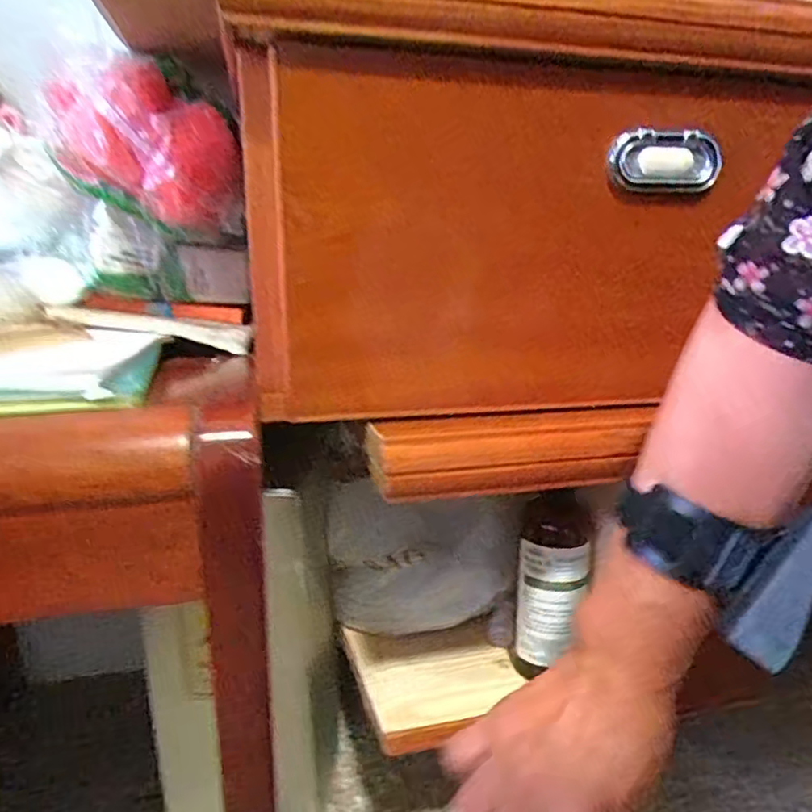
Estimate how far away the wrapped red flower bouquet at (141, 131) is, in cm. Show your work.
Edge pixels: (54, 73), (233, 215)
True size ≈ 17.0 cm
Apparent size = √((233 - 54)² + (215 - 73)²) = 228 px
Focal length ≈ 610 px
Depth = focal length × true size / apparent size = 610 × 17.0 / 228 = 45.5 cm
